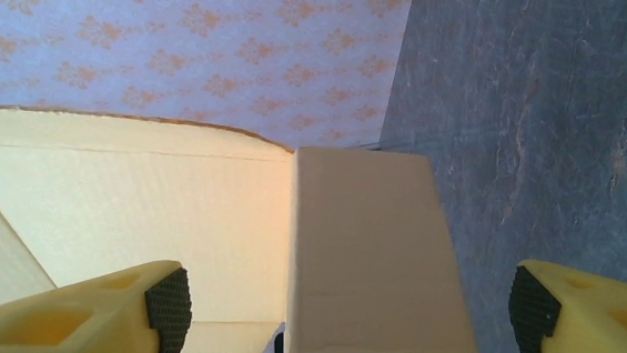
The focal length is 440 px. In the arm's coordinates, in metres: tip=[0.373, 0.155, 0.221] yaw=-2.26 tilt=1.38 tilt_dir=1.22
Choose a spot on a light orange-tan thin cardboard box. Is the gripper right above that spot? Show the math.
Light orange-tan thin cardboard box: pixel (324, 241)
Spot straight below the gripper: (349, 279)
Offset right in the image ≈ -0.013 m
Offset up in the image ≈ -0.005 m (measured parallel to the ground, though from here the point appears above the landing spot)
Image right, in the arm's axes = (cos(yaw), sin(yaw)) = (cos(-2.26), sin(-2.26)) = (-0.636, -0.772)
Image up, in the arm's axes = (-sin(yaw), cos(yaw)) = (0.772, -0.636)
Move = offset right · image right + offset up · image up = -0.013 · (-0.636, -0.772) + (-0.005) · (0.772, -0.636) = (0.004, 0.013) m
Target = tip + move = (0.373, 0.155) + (0.004, 0.013) = (0.377, 0.168) m
Length of the move = √(0.004² + 0.013²) = 0.014 m
Lined up (within 0.02 m)? 0.014 < 0.02, so yes
